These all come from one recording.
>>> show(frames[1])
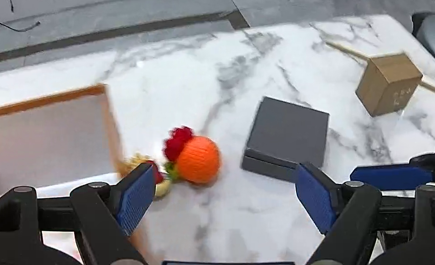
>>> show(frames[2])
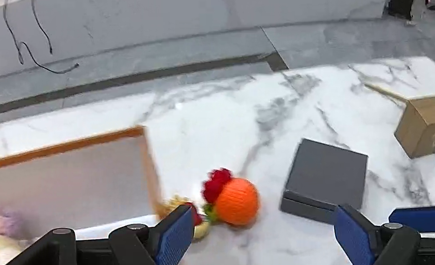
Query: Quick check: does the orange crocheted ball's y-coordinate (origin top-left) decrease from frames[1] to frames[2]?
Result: No.
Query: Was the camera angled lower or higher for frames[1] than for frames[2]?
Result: Lower.
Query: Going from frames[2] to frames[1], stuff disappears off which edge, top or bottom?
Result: Top.
